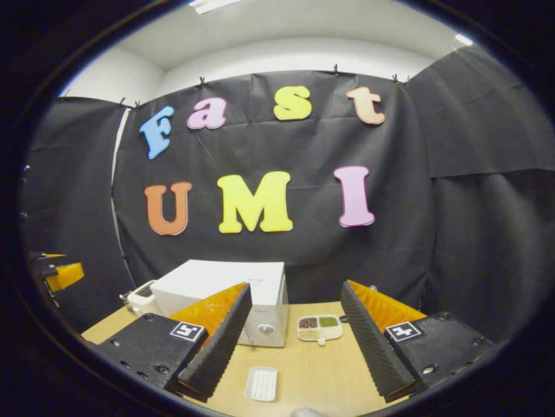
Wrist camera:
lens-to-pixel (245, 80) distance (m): 0.846
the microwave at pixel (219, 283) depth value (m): 0.508
